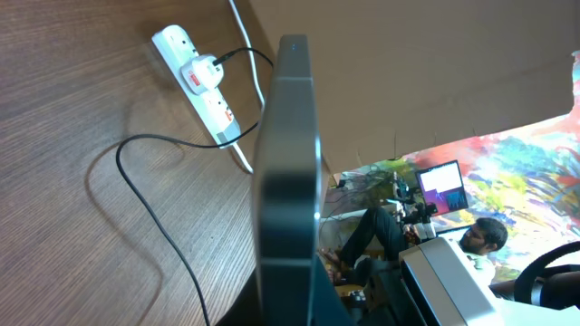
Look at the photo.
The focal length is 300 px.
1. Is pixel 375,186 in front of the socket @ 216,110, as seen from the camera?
No
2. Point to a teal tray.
I can't answer that: there isn't a teal tray in the photo.
